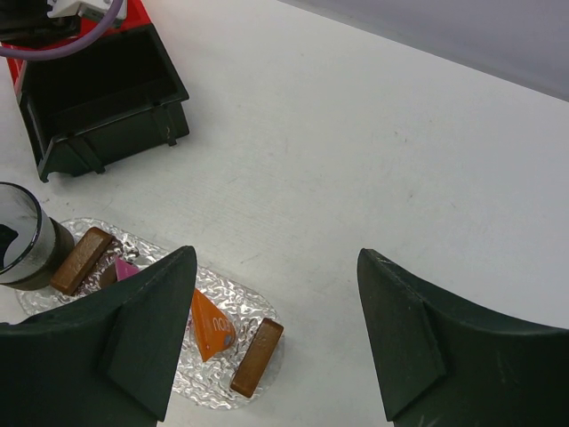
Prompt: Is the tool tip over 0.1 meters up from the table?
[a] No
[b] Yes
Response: b

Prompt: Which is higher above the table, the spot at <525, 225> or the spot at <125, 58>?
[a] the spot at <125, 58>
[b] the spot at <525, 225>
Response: a

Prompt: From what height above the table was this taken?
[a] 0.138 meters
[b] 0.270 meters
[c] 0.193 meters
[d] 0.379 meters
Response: d

